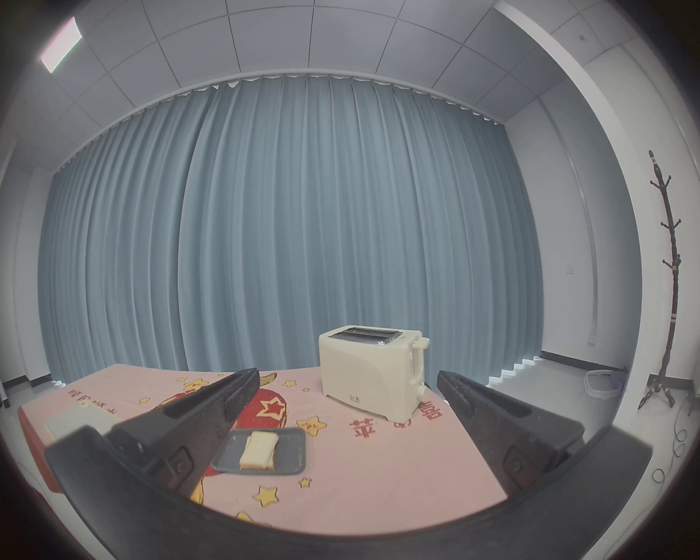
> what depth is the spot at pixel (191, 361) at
The spot at pixel (191, 361) is at a depth of 35.7 in.
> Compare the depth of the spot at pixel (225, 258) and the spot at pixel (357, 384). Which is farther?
Between the spot at pixel (225, 258) and the spot at pixel (357, 384), the more distant from the lens is the spot at pixel (225, 258).
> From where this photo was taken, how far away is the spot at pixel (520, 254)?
In this image, the depth of the spot at pixel (520, 254) is roughly 56.3 in.
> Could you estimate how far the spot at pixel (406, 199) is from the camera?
In camera coordinates, the spot at pixel (406, 199) has a depth of 47.2 in.
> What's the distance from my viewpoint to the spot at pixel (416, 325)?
As far as I can tell, the spot at pixel (416, 325) is 47.2 in from the camera.
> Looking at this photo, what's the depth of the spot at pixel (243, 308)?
Relative to the camera, the spot at pixel (243, 308) sits at a depth of 39.8 in.
